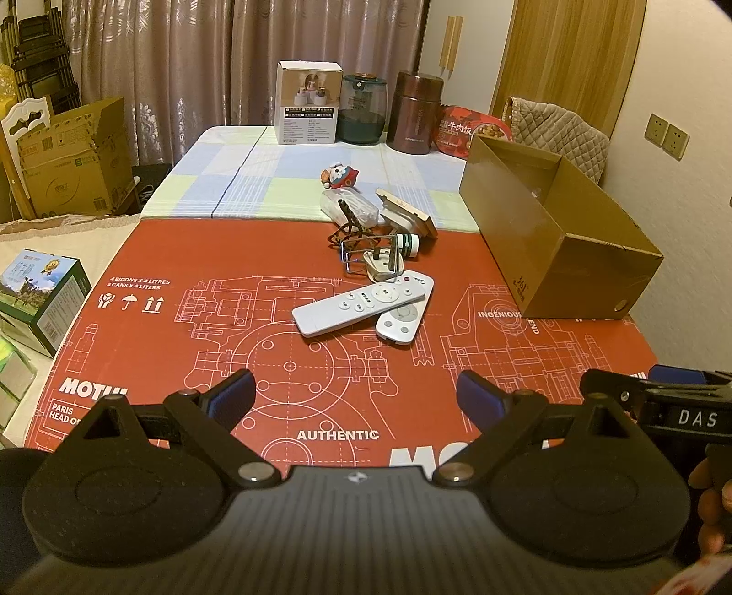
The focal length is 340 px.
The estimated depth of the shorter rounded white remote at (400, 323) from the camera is 14.1in.
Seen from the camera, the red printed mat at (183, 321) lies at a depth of 13.4in.
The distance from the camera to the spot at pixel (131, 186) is 45.4in.
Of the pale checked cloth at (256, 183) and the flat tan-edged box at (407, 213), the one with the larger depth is the pale checked cloth.
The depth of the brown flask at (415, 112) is 27.6in.
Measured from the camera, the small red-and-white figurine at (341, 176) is 21.7in away.
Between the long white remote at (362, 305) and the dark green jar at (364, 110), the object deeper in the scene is the dark green jar.
